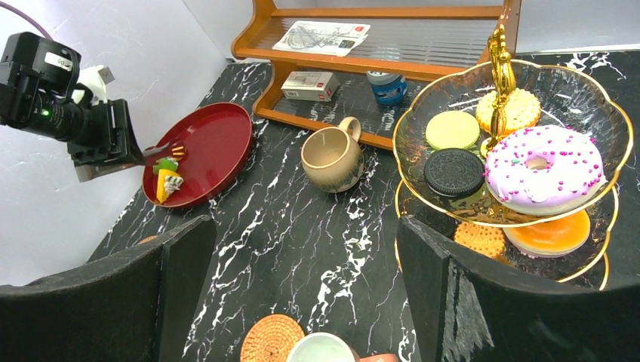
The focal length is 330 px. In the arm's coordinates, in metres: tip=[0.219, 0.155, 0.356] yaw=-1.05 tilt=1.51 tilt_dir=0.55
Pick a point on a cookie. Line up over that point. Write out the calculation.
Cookie: pixel (454, 167)
Where the gripper would land: (417, 347)
Error right in the picture ≈ 0.080 m
Error up in the picture ≈ 0.088 m
Picture right, in the arm's axes = (cos(yaw), sin(yaw)) = (cos(-1.05), sin(-1.05)) = (0.498, -0.867)
Picture up, in the arm's axes = (-sin(yaw), cos(yaw)) = (0.867, 0.498)
Move = error right × picture right + error up × picture up = 0.080 × (0.498, -0.867) + 0.088 × (0.867, 0.498) = (0.116, -0.026) m
Target = tip + move = (0.219, 0.155) + (0.116, -0.026) = (0.335, 0.129) m
Distance to move = √(0.116² + (-0.026)²) = 0.119 m
Lined up before the move (within 0.02 m)? 0.119 ≥ 0.02, so no
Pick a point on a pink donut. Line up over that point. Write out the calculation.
Pink donut: pixel (543, 167)
Where the gripper would land: (417, 347)
Error right in the picture ≈ 0.135 m
Error up in the picture ≈ 0.067 m
Picture right, in the arm's axes = (cos(yaw), sin(yaw)) = (cos(-1.05), sin(-1.05)) = (0.498, -0.867)
Picture up, in the arm's axes = (-sin(yaw), cos(yaw)) = (0.867, 0.498)
Move = error right × picture right + error up × picture up = 0.135 × (0.498, -0.867) + 0.067 × (0.867, 0.498) = (0.125, -0.084) m
Target = tip + move = (0.219, 0.155) + (0.125, -0.084) = (0.344, 0.071) m
Distance to move = √(0.125² + (-0.084)²) = 0.151 m
Lined up before the move (within 0.02 m)? 0.151 ≥ 0.02, so no
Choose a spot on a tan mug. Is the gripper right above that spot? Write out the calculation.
Tan mug: pixel (339, 146)
Where the gripper would land: (417, 347)
Error right in the picture ≈ -0.064 m
Error up in the picture ≈ 0.302 m
Picture right, in the arm's axes = (cos(yaw), sin(yaw)) = (cos(-1.05), sin(-1.05)) = (0.498, -0.867)
Picture up, in the arm's axes = (-sin(yaw), cos(yaw)) = (0.867, 0.498)
Move = error right × picture right + error up × picture up = -0.064 × (0.498, -0.867) + 0.302 × (0.867, 0.498) = (0.230, 0.206) m
Target = tip + move = (0.219, 0.155) + (0.230, 0.206) = (0.449, 0.361) m
Distance to move = √(0.230² + 0.206²) = 0.309 m
Lined up (within 0.02 m)? 0.309 ≥ 0.02, so no
